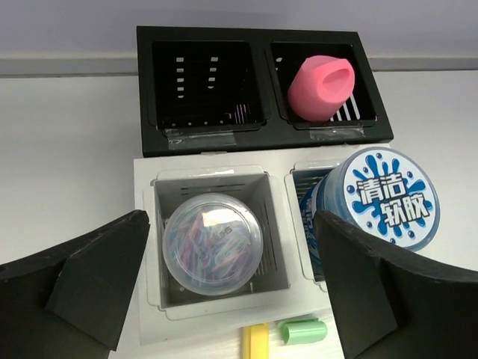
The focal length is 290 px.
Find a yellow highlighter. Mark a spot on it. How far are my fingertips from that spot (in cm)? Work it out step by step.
Where the fingertips would meet: pixel (229, 215), depth ≈ 14.9 cm
Yellow highlighter: pixel (255, 340), depth ≈ 26.1 cm
Ahead = object depth − fingertip depth = 26.1 − 14.9 = 11.2 cm
Right of the fingertips ≈ 1.8 cm
Down from the fingertips ≈ 12.4 cm
Straight-line distance = √(ahead² + right² + down²) = √(11.2² + 1.8² + 12.4²) = 16.8 cm
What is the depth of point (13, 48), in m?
0.33
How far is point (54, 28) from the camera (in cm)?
32.1
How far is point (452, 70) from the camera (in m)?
0.46
